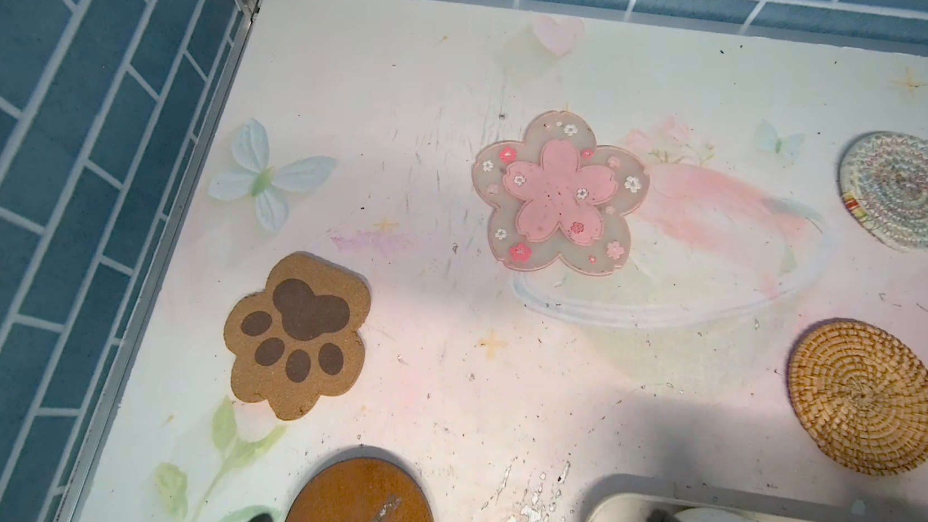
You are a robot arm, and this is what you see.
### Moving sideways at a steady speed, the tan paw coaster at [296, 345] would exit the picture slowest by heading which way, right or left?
right

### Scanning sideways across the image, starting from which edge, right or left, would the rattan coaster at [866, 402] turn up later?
left

